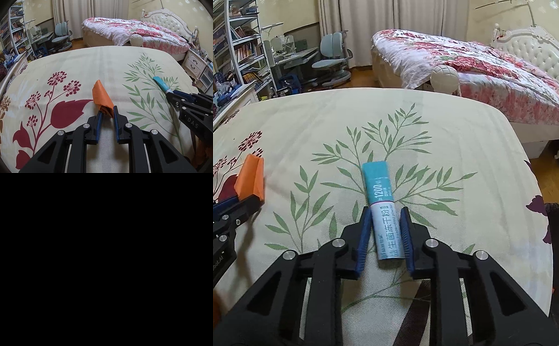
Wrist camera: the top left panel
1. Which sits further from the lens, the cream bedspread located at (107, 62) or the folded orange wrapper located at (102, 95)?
cream bedspread
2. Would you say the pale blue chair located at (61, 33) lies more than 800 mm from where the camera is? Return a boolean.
True
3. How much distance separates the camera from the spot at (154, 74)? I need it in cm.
19.5
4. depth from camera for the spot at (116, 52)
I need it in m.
0.273
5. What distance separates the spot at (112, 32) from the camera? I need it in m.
0.583
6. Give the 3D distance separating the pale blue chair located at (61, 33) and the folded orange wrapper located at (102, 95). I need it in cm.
250.5
